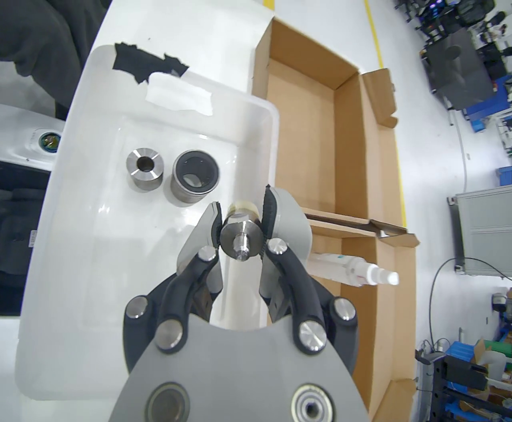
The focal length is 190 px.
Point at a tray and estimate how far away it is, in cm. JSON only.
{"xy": [272, 116], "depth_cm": 23.5}
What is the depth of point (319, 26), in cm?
156.0
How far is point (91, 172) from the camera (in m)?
0.226
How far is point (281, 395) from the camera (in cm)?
4.6
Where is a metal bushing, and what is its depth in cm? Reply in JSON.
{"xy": [145, 168], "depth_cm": 22.2}
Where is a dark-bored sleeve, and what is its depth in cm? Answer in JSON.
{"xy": [196, 176], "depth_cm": 24.5}
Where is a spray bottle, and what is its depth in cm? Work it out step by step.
Position in the image: (352, 272)
Endpoints: (350, 285), (355, 256)
Apparent size = sqrt((355 - 350)**2 + (285 - 256)**2) = 29 px
Physical size ~ 4.0 cm
Distance from the camera = focal length * physical size / apparent size = 190 * 4.0 / 29 = 26.2 cm
